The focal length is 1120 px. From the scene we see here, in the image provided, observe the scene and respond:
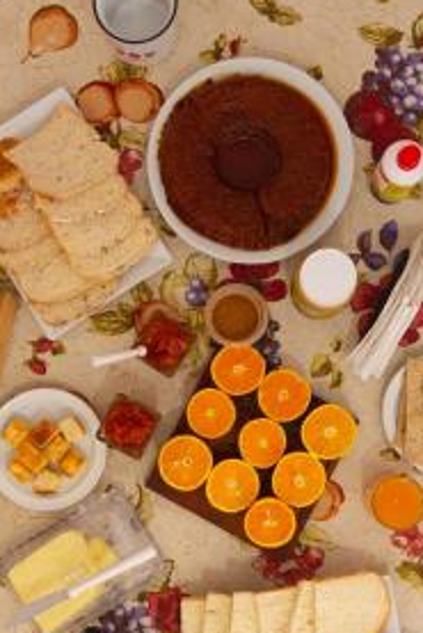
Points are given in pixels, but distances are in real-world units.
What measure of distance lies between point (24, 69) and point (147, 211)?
0.30 m

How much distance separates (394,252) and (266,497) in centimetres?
44

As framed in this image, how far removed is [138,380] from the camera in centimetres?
179

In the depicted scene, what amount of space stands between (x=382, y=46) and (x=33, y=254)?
0.65 m

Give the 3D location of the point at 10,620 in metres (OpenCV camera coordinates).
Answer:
(-0.31, 0.47, 1.72)

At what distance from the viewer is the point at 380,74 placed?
1.83 m

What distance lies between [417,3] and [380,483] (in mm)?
774

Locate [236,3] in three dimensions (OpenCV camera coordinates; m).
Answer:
(0.04, -0.50, 1.84)

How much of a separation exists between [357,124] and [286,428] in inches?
19.6

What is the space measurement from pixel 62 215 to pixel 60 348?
0.70ft

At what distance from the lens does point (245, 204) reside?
1.78 m

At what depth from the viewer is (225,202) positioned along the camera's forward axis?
178 cm

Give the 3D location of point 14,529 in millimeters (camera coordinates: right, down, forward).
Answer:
(-310, 335, 1751)

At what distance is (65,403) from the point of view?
176 centimetres

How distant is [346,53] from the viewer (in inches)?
72.0

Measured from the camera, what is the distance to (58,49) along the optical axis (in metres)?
1.84

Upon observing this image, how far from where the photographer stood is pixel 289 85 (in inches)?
70.9

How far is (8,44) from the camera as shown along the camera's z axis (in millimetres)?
1835
